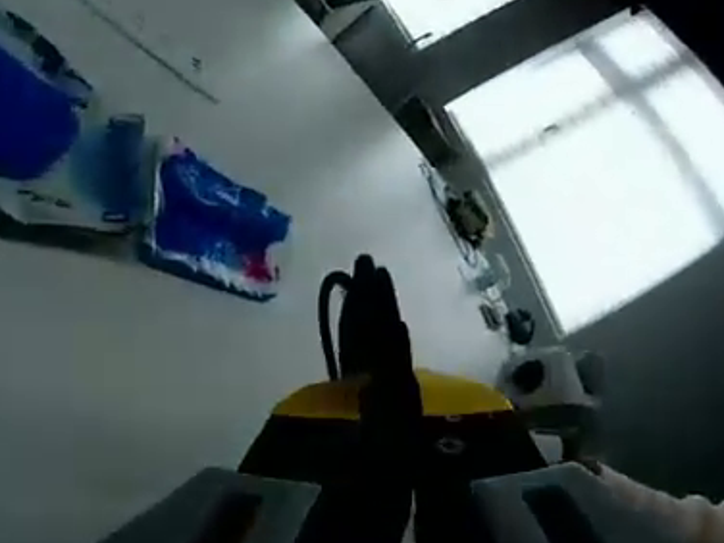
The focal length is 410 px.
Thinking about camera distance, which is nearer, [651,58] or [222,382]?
[222,382]

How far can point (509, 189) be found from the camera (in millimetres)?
2359

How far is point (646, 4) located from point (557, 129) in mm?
1371

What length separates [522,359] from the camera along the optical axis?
27.2 centimetres

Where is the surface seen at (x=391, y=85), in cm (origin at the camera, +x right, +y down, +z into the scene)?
(11.0, -71.0, 144.5)

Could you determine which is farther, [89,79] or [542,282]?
[542,282]

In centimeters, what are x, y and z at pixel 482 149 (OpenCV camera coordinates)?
(78.5, -78.3, 248.2)

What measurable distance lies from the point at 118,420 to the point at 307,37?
0.832 m

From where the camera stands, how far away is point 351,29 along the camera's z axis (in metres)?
1.198

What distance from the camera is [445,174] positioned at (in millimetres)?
2504

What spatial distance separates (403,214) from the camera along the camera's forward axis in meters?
0.831

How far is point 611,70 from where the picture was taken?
2112 millimetres

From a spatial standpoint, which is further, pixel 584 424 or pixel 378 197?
pixel 378 197

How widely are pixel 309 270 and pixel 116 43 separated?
28.1 centimetres

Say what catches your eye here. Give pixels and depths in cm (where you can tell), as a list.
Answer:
- black cable (326,332)
- thin white strip (112,22): 24.9 cm

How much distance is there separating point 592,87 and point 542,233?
1079 millimetres

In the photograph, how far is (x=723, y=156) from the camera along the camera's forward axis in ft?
5.435

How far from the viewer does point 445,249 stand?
3.501 ft
